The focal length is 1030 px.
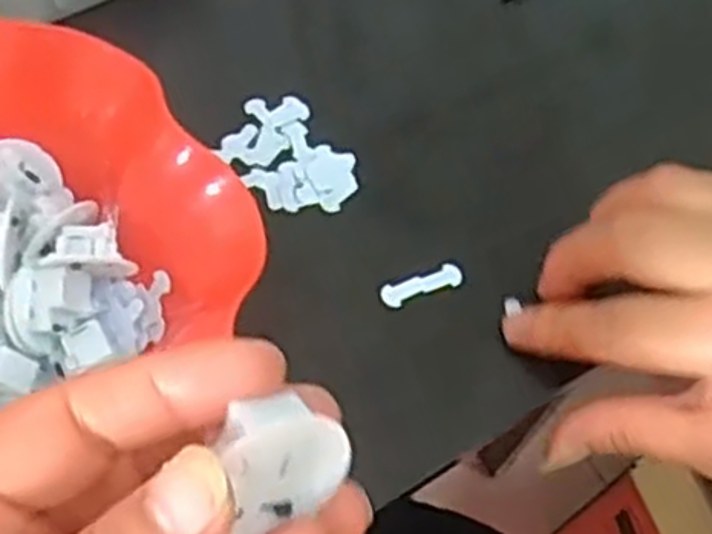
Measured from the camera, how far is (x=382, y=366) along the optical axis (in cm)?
36.8

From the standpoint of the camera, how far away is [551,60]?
1.443ft

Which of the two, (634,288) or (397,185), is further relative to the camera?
(397,185)

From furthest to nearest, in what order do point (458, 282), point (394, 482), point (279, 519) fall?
point (458, 282) > point (394, 482) > point (279, 519)

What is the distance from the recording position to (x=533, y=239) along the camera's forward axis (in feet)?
1.303

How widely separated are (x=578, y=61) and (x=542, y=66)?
0.051ft

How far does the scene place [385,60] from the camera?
1.405ft

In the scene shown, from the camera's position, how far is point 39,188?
357mm

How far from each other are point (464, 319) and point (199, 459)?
0.662ft

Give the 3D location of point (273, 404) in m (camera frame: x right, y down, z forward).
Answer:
(-0.017, 0.028, 0.210)

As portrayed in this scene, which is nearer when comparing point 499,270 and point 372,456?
point 372,456

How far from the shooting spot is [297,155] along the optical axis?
40.5cm

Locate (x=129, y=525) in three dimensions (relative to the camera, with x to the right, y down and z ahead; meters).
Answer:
(-0.042, 0.047, 0.188)

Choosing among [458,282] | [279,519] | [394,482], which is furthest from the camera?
[458,282]

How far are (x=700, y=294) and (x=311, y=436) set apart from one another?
6.82 inches

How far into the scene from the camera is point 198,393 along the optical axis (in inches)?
8.29

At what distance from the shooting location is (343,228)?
0.395 metres

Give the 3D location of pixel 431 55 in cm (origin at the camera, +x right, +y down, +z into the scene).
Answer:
(3.2, -9.0, 43.4)

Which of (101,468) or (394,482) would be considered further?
(394,482)

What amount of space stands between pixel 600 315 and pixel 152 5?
0.230 m

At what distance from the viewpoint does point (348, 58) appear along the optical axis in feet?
1.396

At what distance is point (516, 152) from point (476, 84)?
36 mm
